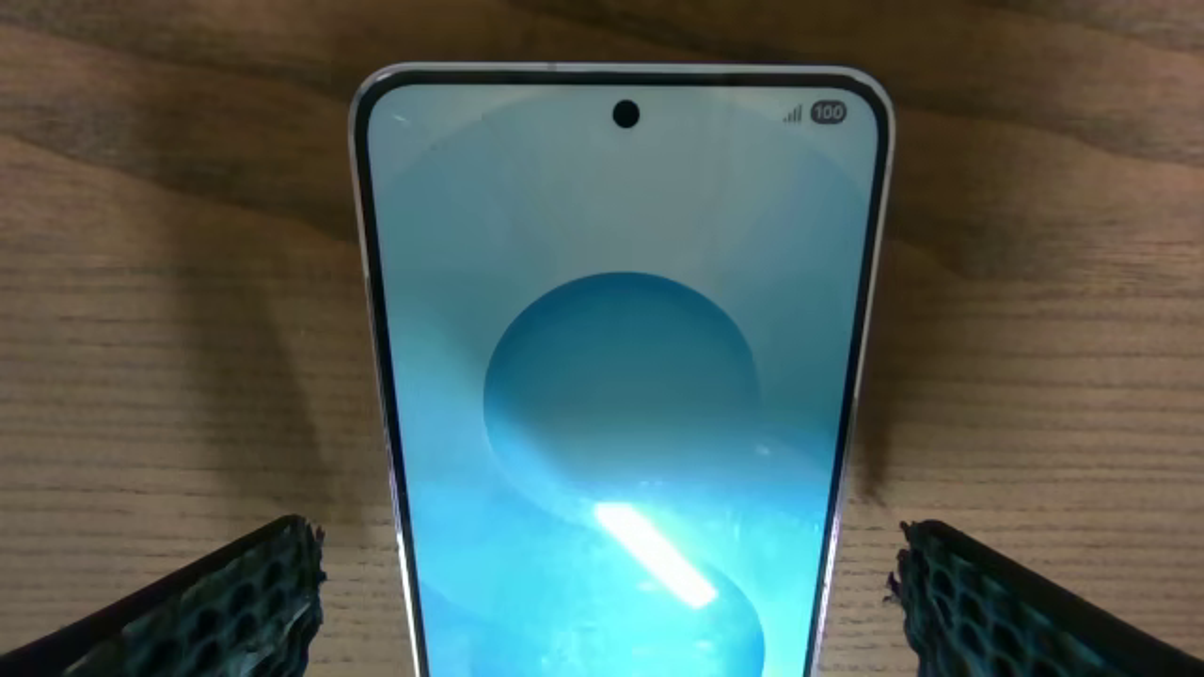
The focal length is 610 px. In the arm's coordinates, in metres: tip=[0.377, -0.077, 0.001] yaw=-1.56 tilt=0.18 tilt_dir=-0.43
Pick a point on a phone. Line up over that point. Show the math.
Phone: at (621, 213)
Going straight down, the gripper lands at: (599, 543)
Gap right in the picture ≈ 0.003 m
Gap up in the picture ≈ 0.053 m
Picture right, in the arm's axes = (cos(yaw), sin(yaw)) = (cos(-1.56), sin(-1.56)) = (0.011, -1.000)
Picture up, in the arm's axes = (-sin(yaw), cos(yaw)) = (1.000, 0.011)
Move = gap right * picture right + gap up * picture up = 0.003 * (0.011, -1.000) + 0.053 * (1.000, 0.011) = (0.053, -0.002) m
Target = tip + move = (0.377, -0.077) + (0.053, -0.002) = (0.430, -0.079) m
Length of the move = sqrt(0.053^2 + (-0.002)^2) = 0.053 m
Lined up before moving (within 0.02 m)? 0.053 >= 0.02, so no
